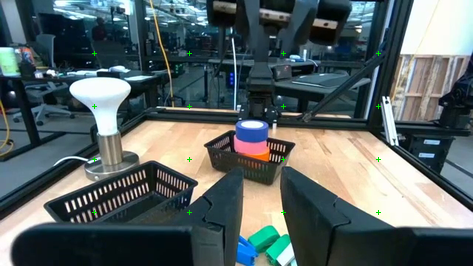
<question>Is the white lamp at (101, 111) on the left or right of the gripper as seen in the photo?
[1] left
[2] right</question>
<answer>[1] left</answer>
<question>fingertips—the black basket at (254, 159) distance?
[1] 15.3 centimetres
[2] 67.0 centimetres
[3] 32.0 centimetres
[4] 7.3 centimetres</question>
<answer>[3] 32.0 centimetres</answer>
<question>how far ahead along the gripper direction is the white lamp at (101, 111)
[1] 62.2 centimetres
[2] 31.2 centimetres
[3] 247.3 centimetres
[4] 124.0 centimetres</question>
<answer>[2] 31.2 centimetres</answer>
